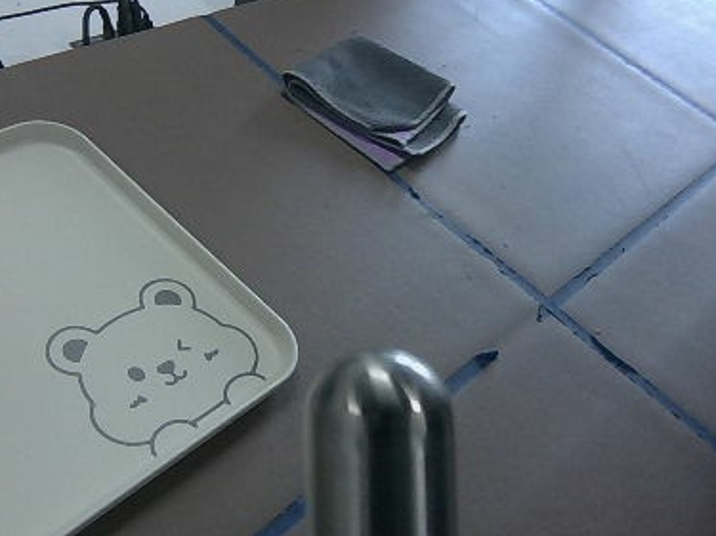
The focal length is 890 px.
### In terms of distance from the camera, does the point at (338, 460) exceed the point at (239, 50)? Yes or no?
no

### How far from the camera would you say the point at (384, 153) is in mm?
Close to 718 mm.

### Any idea how far the point at (608, 460) is from the point at (239, 50) in mm?
451 mm or so.

### Is it the point at (294, 41) or the point at (608, 460) that's closer to the camera?
It looks like the point at (608, 460) is nearer.

### Give me the range from the camera to the point at (207, 170). Measure in mm.
Maybe 648 mm.

### How far apart, point to point, are the point at (384, 153) and the point at (207, 170) in mm?
Straight line: 151 mm.

